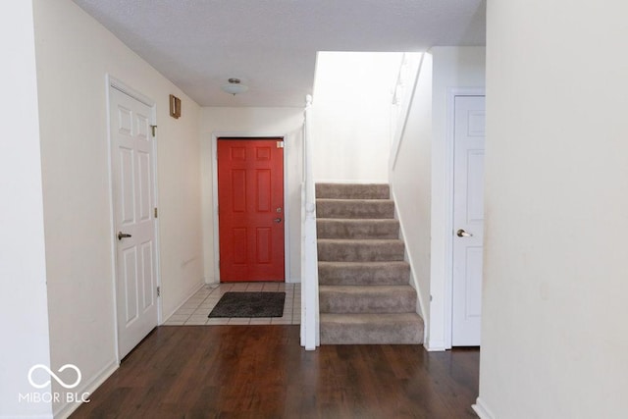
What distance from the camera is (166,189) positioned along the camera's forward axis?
3.45m

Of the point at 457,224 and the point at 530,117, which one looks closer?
the point at 530,117

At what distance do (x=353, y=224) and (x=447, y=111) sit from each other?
4.86ft

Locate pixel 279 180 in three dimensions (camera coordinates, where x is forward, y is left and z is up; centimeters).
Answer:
(471, 46, 39)

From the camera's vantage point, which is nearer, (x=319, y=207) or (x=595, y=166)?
(x=595, y=166)

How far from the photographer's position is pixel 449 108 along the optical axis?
270cm

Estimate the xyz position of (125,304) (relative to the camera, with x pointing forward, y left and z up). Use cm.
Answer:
(264, 139, -70)

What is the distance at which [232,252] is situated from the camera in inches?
187

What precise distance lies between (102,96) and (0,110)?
2.17 ft

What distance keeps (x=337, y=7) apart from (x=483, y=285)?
69.9 inches

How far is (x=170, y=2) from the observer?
203 centimetres

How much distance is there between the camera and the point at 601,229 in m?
1.14

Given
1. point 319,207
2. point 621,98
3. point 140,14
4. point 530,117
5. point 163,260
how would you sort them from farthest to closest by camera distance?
point 319,207
point 163,260
point 140,14
point 530,117
point 621,98

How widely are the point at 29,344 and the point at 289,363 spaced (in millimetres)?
1517

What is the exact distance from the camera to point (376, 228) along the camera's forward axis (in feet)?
12.2

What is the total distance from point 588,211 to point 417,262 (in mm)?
1951

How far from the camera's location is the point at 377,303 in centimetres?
308

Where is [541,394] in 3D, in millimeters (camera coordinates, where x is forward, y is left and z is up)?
(1449, -920, -751)

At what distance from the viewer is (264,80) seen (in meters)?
3.51

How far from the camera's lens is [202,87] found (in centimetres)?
376

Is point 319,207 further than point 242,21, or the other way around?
point 319,207

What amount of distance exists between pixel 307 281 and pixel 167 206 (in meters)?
1.65

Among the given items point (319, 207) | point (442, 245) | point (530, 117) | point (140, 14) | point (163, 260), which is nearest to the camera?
point (530, 117)
